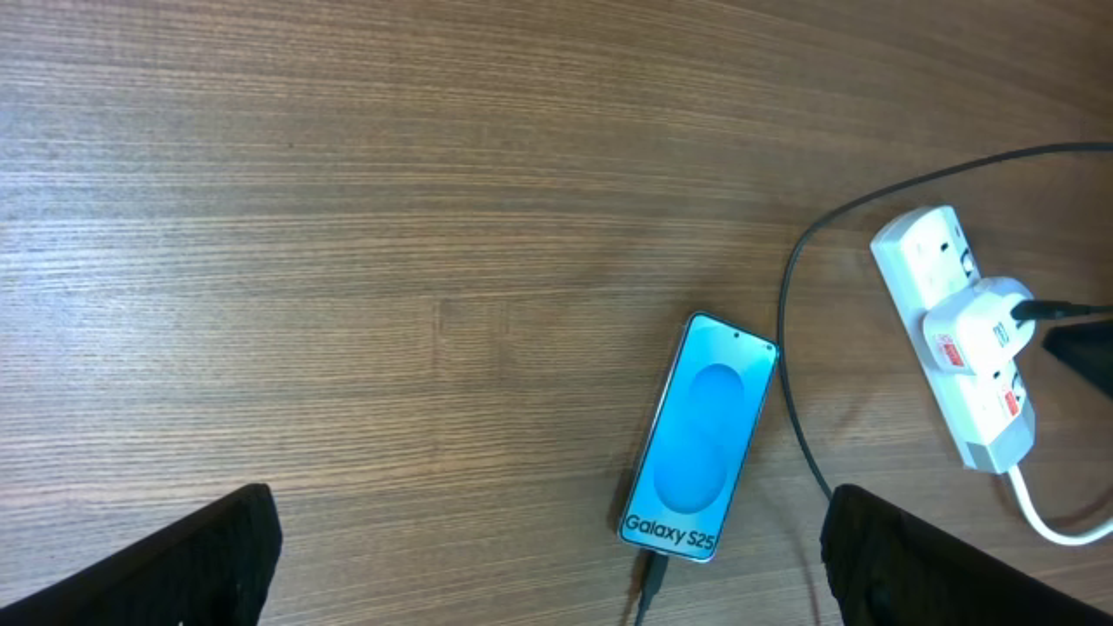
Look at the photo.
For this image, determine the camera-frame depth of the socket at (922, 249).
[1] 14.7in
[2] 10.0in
1
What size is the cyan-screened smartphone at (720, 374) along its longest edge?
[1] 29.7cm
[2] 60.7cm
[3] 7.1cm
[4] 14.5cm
4
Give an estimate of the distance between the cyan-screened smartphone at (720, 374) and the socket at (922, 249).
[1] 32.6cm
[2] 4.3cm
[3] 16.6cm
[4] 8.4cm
3
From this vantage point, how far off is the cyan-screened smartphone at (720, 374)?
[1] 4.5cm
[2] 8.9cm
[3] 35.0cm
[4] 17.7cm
3
